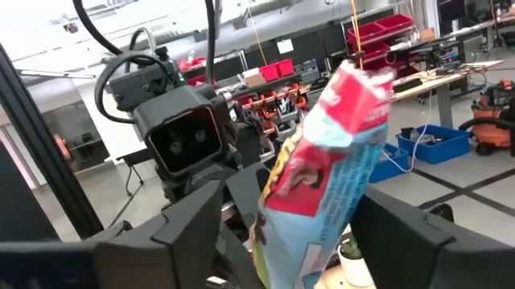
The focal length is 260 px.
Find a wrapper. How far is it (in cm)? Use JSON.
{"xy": [327, 156], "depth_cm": 7.7}
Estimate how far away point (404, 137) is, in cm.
284.3
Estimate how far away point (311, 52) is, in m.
4.591
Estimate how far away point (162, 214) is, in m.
0.072
